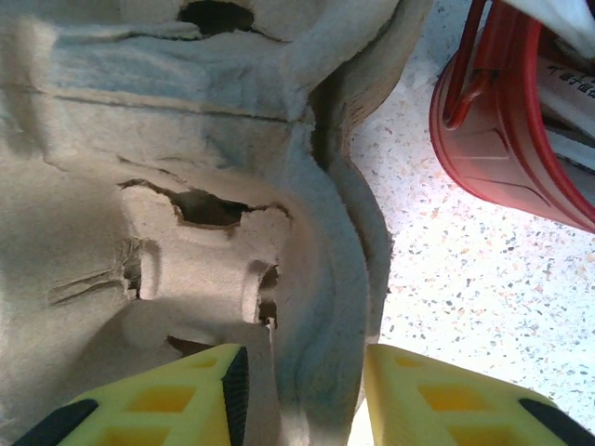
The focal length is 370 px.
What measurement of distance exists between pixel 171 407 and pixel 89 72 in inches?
2.65

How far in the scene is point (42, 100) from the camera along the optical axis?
0.248 ft

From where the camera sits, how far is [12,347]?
0.314ft

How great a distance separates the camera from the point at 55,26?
0.074m

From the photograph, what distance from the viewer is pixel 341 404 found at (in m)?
0.073

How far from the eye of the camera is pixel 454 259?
7.74 inches

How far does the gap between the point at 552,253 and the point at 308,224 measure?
174 millimetres

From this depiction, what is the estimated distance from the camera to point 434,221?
0.194 meters

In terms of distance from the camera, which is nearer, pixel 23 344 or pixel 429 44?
pixel 23 344

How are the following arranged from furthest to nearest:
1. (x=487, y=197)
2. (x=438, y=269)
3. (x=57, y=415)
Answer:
(x=438, y=269), (x=487, y=197), (x=57, y=415)

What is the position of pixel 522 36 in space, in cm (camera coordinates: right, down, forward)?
(4.8, -4.1, 7.7)

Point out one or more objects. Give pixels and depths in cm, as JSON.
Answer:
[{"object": "red container", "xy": [502, 121], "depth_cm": 9.3}]

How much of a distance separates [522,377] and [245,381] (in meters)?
0.186

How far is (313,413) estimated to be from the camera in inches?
2.96

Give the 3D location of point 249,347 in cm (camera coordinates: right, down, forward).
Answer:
(-1.6, 4.0, 12.1)

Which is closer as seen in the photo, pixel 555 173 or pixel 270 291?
pixel 555 173

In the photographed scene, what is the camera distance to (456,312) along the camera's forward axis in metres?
0.202

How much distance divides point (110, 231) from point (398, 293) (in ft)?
0.495
